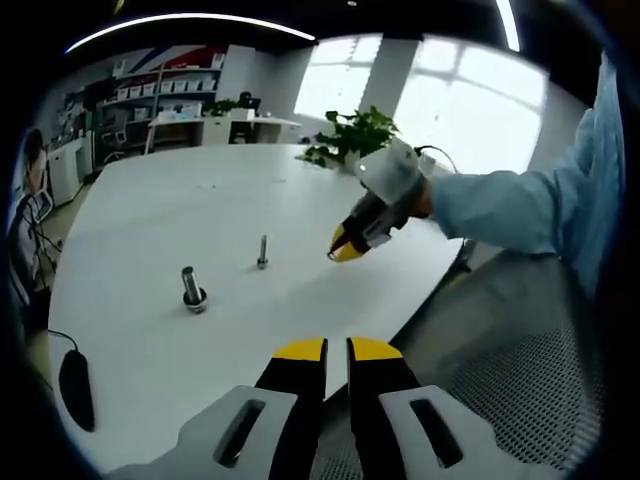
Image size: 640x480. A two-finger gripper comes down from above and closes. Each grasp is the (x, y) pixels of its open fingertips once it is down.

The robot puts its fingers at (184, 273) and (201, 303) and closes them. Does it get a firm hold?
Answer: Yes

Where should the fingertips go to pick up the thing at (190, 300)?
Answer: [[177, 288], [206, 283]]

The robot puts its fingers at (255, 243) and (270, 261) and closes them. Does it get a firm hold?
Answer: Yes

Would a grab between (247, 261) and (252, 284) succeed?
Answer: No

